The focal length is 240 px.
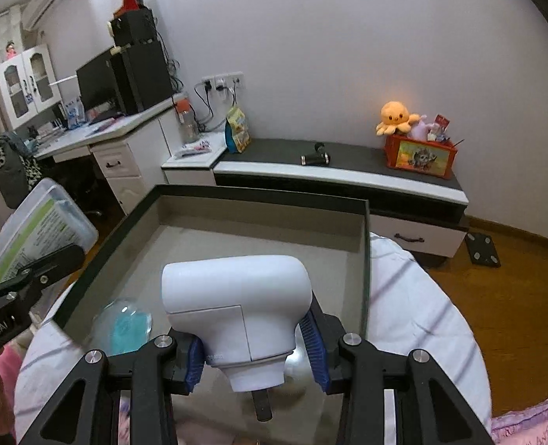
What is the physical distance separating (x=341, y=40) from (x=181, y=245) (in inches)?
43.92

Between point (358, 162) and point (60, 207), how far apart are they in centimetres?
108.9

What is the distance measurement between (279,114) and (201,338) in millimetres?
1268

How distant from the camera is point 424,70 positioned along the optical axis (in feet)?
2.63

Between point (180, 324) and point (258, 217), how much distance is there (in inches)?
8.85

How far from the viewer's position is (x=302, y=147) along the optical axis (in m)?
1.17

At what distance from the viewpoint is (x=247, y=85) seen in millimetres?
1115

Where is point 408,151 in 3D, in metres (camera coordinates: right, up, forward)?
(0.591, 0.313, 0.909)

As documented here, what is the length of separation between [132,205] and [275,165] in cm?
80.2

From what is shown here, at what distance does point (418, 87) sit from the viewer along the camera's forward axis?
2.864 ft

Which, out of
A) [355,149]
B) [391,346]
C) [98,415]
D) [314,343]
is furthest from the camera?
[355,149]

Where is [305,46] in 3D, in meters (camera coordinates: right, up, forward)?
(0.165, 0.825, 0.910)

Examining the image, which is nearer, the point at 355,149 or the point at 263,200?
the point at 263,200

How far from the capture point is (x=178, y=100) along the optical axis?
114.4 centimetres

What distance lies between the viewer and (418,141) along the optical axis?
2.822 feet

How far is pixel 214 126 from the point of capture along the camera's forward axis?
130.2 cm

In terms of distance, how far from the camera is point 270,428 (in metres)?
0.14

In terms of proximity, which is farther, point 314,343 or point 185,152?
point 185,152

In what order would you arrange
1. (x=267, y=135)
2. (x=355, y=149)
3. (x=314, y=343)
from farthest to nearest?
(x=267, y=135), (x=355, y=149), (x=314, y=343)

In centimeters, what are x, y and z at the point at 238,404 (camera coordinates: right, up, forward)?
(-2.5, -14.5, 15.2)

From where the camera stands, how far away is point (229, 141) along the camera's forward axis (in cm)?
115.0

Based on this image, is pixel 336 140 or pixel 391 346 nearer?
pixel 391 346

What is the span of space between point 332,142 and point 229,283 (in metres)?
1.26
